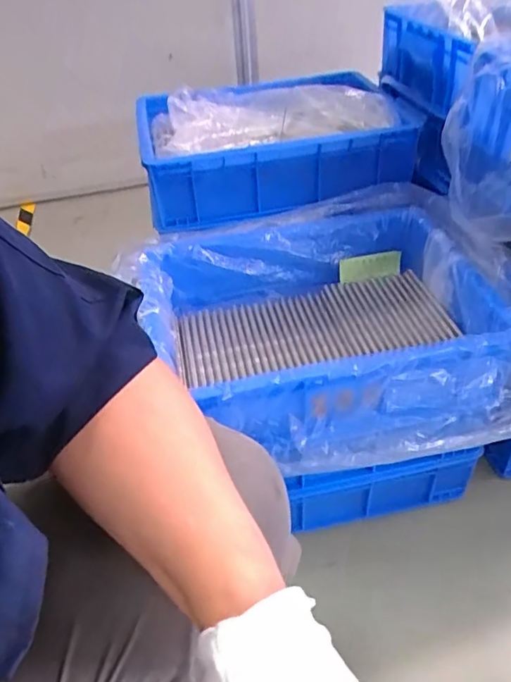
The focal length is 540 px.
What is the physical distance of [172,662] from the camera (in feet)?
1.074

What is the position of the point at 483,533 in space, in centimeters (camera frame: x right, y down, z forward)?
(34.1, 28.7, 80.7)

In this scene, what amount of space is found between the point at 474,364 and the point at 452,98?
373mm

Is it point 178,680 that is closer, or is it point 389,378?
point 178,680

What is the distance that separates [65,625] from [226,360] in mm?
402

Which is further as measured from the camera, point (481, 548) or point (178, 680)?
point (481, 548)

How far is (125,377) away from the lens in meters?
0.300

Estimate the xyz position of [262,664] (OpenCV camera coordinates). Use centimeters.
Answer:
(0.3, 12.5, 20.9)

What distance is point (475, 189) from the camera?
2.185 ft

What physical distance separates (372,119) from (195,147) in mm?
261

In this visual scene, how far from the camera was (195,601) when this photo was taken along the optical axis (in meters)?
0.237

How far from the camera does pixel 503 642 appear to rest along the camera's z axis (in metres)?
0.670

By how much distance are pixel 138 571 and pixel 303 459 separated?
298 mm

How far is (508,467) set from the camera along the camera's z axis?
31.06 inches

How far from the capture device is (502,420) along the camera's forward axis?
1.915ft

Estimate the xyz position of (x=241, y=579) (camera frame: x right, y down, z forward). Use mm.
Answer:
(-6, 103, 235)

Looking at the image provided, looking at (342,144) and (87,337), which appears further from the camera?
(342,144)

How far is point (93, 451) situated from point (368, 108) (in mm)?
704

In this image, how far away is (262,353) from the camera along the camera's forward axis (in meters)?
0.701

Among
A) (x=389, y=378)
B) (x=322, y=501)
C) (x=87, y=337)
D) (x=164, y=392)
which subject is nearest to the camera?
(x=87, y=337)

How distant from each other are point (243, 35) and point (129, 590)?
4.457ft

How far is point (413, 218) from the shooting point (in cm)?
77.0

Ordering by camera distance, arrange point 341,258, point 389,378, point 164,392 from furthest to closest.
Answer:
point 341,258 > point 389,378 > point 164,392
